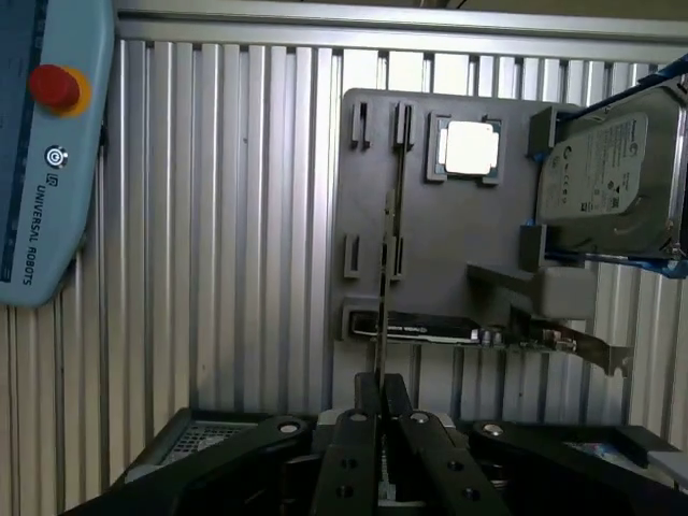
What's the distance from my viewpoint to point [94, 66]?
About 31.2 centimeters from the camera.
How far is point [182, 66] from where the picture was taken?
It's 35.8 centimeters away.
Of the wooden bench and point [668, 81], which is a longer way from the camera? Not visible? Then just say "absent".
absent
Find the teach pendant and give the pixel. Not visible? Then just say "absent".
[43, 162]
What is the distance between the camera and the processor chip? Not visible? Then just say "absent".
Somewhere near 34.7 centimeters.
